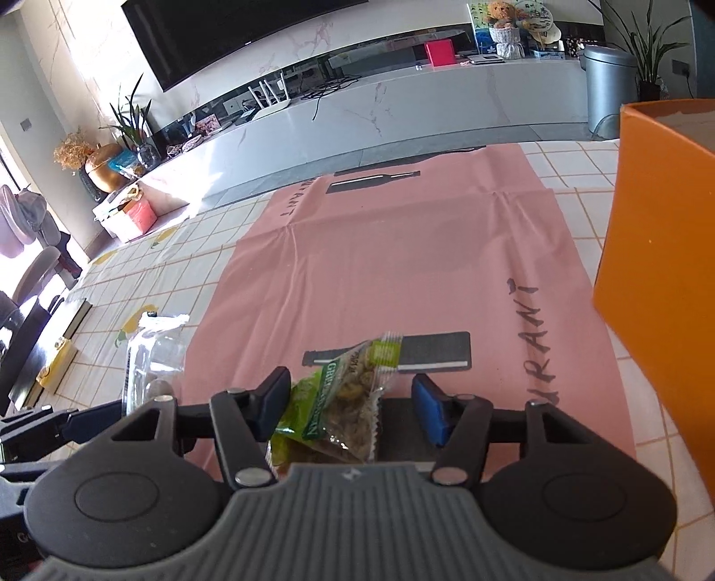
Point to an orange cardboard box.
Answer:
[661,286]

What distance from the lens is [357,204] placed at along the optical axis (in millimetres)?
295

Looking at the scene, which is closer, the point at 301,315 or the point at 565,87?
the point at 301,315

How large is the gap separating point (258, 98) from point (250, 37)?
36.8cm

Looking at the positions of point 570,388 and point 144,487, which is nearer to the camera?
point 144,487

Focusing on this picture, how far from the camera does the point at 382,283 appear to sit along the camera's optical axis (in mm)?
218

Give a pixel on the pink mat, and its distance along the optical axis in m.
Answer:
(402,250), 0.234 m

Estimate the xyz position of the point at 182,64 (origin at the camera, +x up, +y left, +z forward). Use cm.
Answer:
(126.7, 91.2, 125.9)

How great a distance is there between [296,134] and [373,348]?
60.95 inches

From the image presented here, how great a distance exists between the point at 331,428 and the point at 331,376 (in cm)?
2.1

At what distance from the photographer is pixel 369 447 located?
0.119m

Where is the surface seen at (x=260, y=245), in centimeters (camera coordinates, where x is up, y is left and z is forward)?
(5.3, 8.7, 29.9)

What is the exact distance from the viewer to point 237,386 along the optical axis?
0.198 m

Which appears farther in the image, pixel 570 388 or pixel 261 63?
pixel 261 63

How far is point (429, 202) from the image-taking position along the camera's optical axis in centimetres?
26.3

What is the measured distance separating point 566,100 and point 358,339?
1.566 m

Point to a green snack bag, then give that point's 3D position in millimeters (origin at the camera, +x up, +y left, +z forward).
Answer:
(339, 397), at (-37, 6, 126)

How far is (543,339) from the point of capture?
0.154 meters

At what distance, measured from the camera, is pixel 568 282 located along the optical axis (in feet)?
0.557

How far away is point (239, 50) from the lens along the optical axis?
1297 mm
